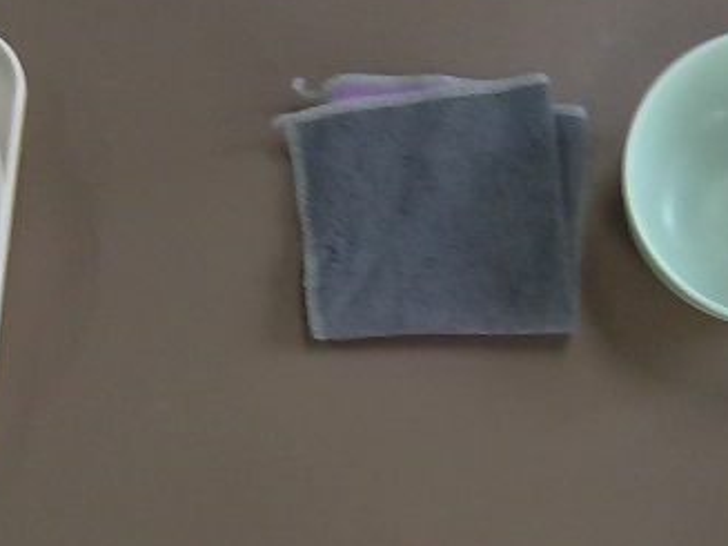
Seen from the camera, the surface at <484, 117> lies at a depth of 49.5 centimeters.
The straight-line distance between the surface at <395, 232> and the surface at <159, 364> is 12.4 centimeters.
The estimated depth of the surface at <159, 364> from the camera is 47.9 centimeters.
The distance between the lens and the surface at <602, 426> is 46.0 centimeters.
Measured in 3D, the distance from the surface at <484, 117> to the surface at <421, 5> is 6.9 centimeters.
